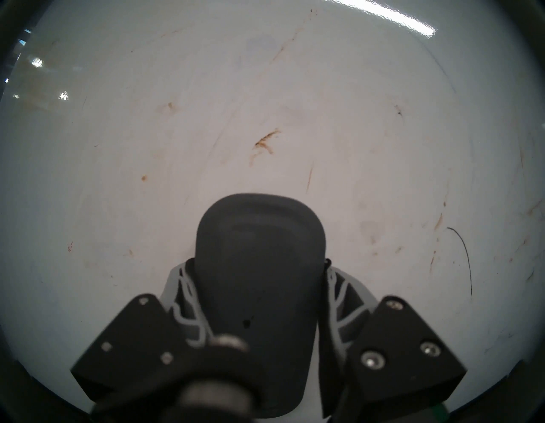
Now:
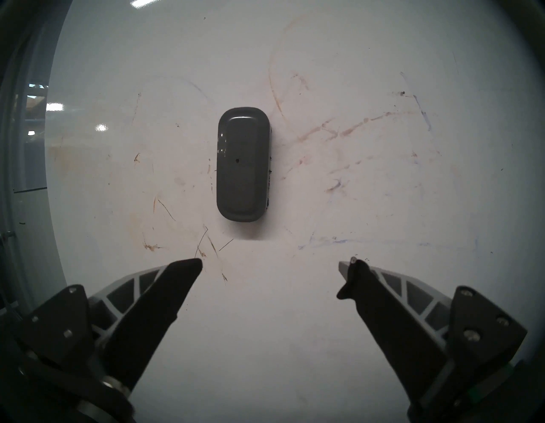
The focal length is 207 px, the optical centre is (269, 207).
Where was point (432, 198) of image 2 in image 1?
out of view
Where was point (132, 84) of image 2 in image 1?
out of view
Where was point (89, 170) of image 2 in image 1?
[80, 123]
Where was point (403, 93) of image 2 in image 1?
out of view
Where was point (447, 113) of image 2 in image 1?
out of view
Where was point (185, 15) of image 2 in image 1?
out of view
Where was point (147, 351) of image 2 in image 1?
on the gripper
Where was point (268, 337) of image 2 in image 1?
out of view
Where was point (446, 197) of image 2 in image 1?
out of view
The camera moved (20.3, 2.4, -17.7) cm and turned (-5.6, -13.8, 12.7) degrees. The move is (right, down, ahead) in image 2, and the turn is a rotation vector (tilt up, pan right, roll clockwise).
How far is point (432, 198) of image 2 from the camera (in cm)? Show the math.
In image 1: out of view, so can't triangulate
Estimated depth: about 21.4 cm
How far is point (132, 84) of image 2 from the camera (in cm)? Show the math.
In image 1: out of view, so can't triangulate
Estimated depth: about 26.0 cm
